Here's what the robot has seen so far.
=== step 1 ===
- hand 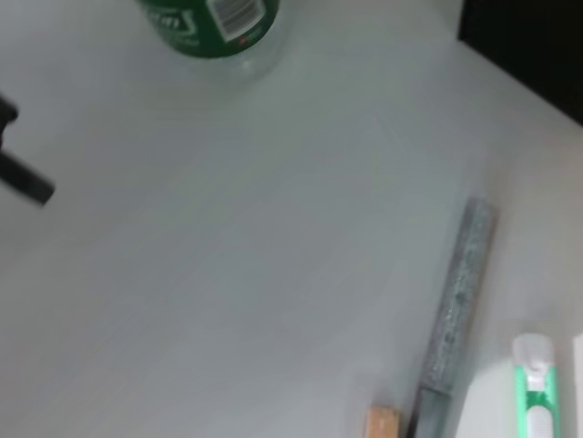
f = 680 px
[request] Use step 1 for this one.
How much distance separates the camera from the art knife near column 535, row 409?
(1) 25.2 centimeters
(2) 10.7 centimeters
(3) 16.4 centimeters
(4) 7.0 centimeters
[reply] (1) 25.2 centimeters
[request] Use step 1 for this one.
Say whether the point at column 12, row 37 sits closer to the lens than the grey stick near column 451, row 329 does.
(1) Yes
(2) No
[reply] (2) No
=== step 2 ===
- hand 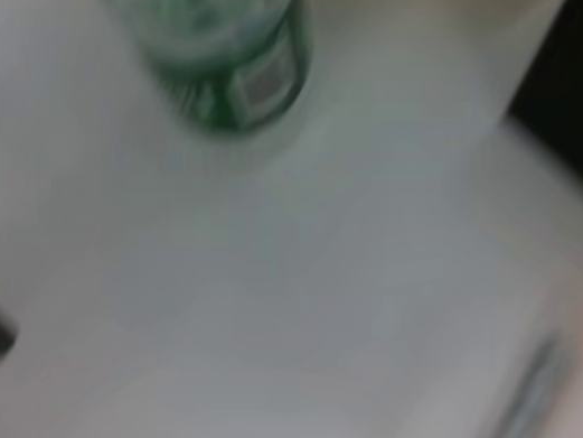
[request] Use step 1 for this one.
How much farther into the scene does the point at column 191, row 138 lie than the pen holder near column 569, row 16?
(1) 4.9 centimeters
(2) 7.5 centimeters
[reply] (2) 7.5 centimeters
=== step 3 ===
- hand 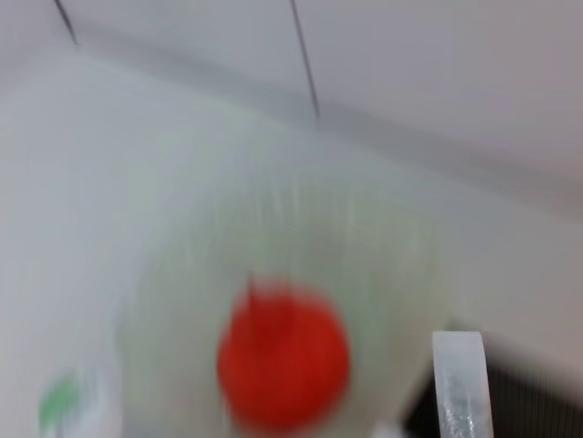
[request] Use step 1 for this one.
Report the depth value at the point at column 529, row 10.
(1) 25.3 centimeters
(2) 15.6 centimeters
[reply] (1) 25.3 centimeters
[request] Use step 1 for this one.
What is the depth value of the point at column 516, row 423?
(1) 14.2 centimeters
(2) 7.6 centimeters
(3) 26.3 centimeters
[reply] (3) 26.3 centimeters
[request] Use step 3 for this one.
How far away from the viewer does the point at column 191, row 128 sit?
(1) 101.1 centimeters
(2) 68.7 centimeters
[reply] (2) 68.7 centimeters
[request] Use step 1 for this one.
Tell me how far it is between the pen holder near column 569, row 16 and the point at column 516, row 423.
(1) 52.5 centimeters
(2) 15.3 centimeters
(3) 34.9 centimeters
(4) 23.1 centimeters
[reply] (2) 15.3 centimeters
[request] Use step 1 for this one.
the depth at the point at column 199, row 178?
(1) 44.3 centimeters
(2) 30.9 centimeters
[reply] (2) 30.9 centimeters
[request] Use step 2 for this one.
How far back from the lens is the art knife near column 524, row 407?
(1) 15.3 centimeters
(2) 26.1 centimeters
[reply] (2) 26.1 centimeters
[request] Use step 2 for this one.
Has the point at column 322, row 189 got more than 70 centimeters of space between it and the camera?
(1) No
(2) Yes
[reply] (1) No
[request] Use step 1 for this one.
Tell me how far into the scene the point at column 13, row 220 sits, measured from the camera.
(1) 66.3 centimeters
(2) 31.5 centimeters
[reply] (2) 31.5 centimeters
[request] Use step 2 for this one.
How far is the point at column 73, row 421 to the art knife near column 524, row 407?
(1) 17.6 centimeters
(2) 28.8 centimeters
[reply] (1) 17.6 centimeters
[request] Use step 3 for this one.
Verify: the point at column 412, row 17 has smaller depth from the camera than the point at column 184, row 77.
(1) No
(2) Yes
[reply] (2) Yes
